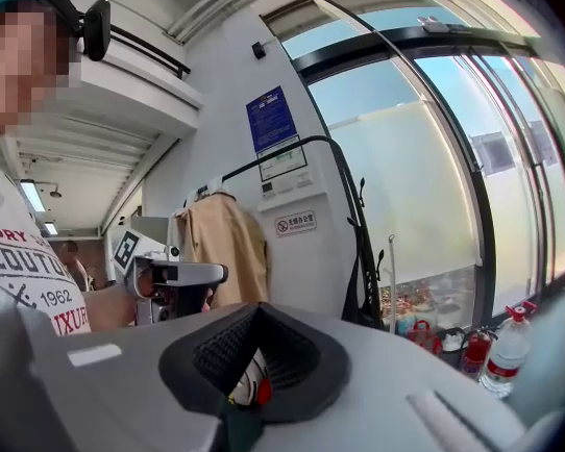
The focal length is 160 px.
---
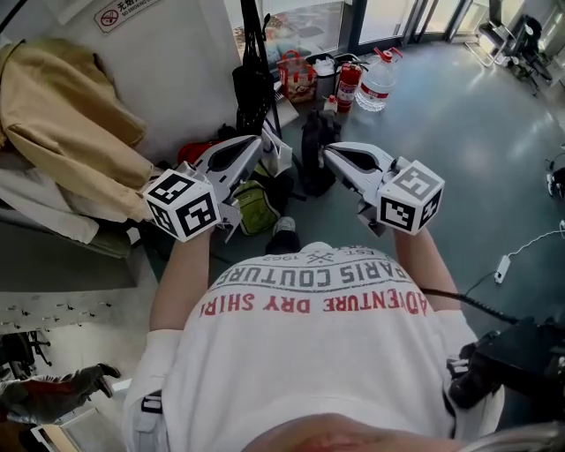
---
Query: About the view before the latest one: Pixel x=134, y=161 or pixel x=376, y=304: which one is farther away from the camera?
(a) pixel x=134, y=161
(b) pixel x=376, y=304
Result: a
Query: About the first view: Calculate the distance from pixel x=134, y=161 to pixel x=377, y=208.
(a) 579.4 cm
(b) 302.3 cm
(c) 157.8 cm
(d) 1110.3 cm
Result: b
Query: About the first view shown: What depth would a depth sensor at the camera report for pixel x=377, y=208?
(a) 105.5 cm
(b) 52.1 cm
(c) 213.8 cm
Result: a
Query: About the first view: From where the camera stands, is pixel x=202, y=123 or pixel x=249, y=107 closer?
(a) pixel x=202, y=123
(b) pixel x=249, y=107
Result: b
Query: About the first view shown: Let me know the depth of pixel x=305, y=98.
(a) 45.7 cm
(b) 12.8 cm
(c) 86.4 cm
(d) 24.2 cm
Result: c
